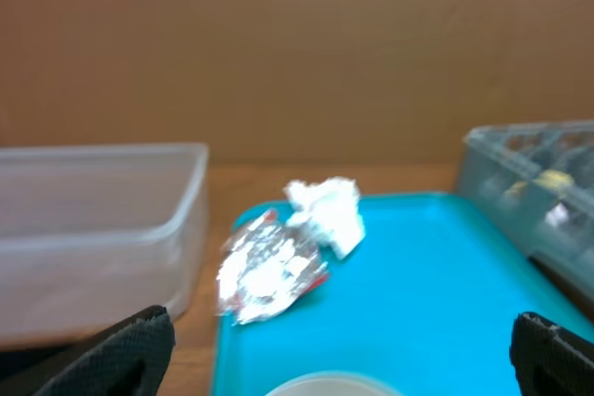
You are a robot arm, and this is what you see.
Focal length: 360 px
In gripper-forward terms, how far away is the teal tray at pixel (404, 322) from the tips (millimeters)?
165 millimeters
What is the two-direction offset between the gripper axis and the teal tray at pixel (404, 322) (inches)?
Right: 2.1 inches, down: 6.5 inches
